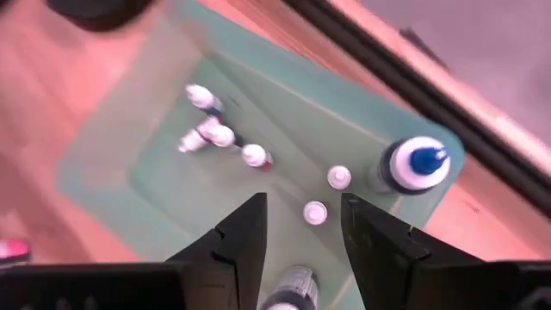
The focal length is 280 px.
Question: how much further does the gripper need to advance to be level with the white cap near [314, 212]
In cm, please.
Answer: 8.5 cm

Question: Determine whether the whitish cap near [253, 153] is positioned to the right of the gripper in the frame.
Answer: no

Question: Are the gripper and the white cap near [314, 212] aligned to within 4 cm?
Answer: no

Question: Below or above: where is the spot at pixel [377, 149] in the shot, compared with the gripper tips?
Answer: above

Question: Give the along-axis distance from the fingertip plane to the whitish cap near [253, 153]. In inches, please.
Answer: 4.5 in

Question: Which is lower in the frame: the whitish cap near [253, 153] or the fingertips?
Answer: the fingertips

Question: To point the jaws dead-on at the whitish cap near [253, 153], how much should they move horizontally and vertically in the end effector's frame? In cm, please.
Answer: 3.1 cm left and 2.1 cm down

